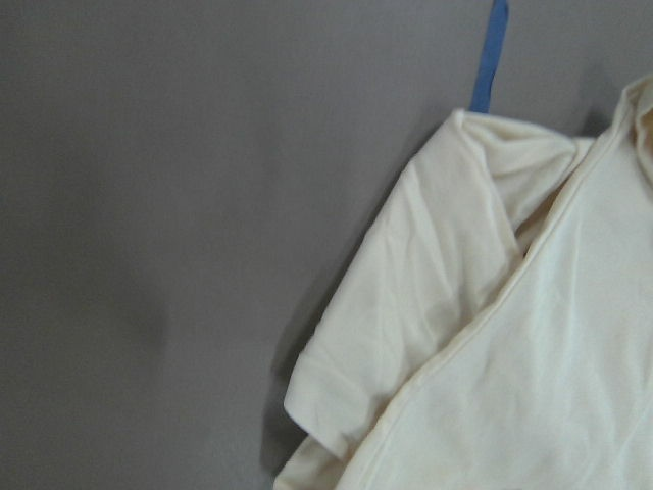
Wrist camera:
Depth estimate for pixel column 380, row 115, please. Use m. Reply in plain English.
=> Along the camera's viewing axis, pixel column 380, row 115 is 0.204 m out.
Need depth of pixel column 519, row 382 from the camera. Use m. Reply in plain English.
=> The z-distance from the camera to pixel column 519, row 382 is 0.217 m.
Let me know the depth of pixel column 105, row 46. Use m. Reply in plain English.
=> Pixel column 105, row 46 has a depth from the camera of 0.174 m.
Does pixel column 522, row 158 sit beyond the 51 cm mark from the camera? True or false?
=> False.
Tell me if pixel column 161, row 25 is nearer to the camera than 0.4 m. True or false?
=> True.
